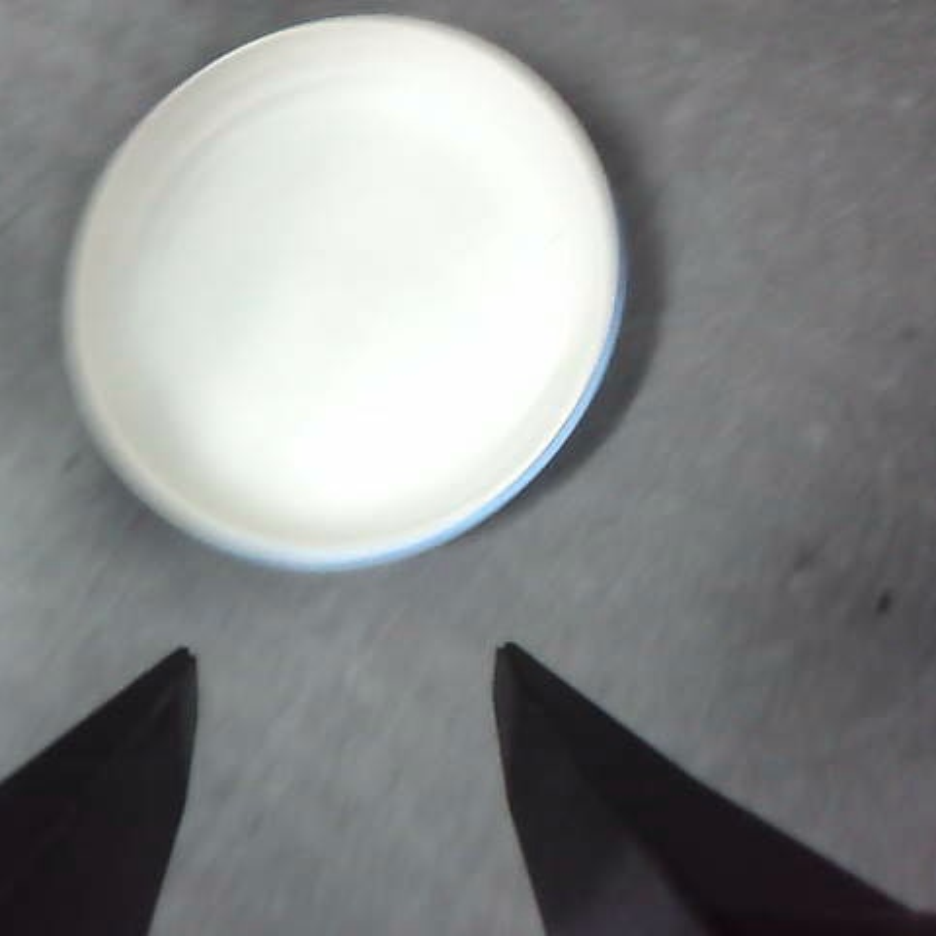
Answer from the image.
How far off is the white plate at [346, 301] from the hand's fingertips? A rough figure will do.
9 in

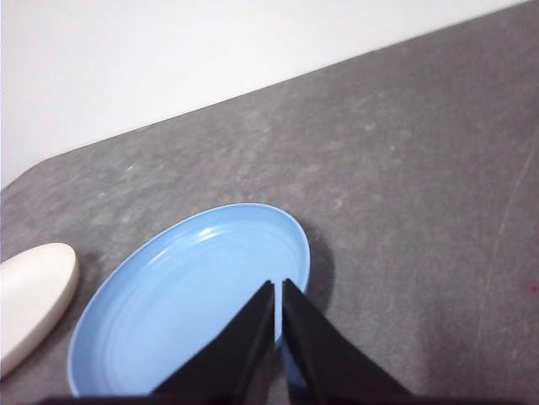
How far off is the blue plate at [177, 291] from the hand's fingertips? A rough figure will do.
9 in

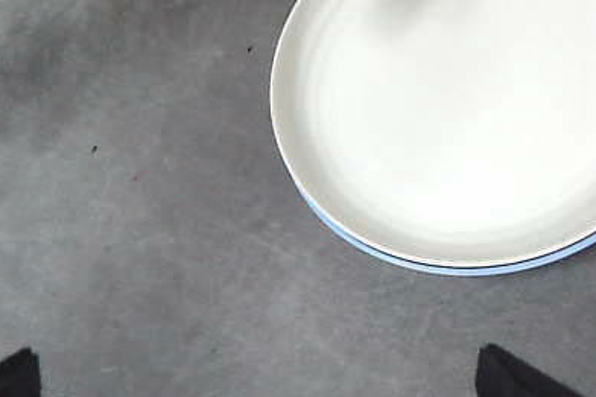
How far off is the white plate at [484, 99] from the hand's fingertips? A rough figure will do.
11 in

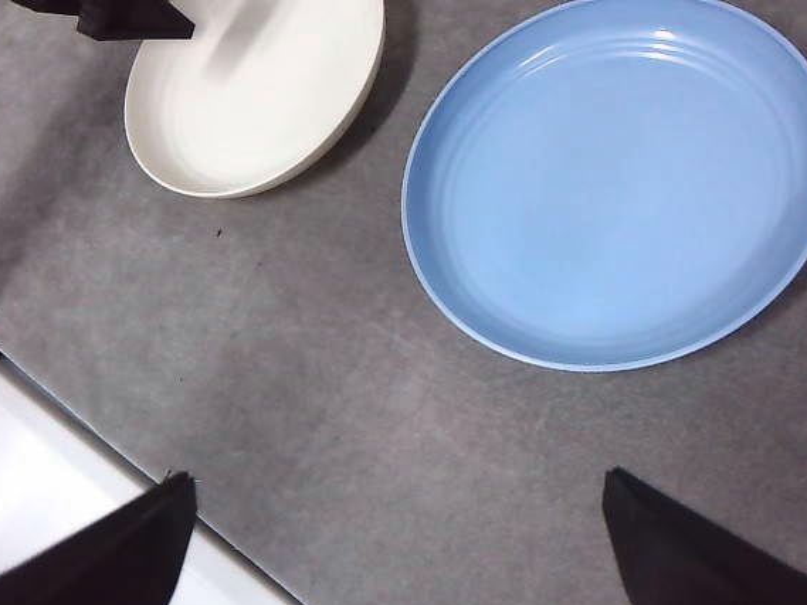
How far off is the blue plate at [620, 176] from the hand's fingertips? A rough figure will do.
10 in

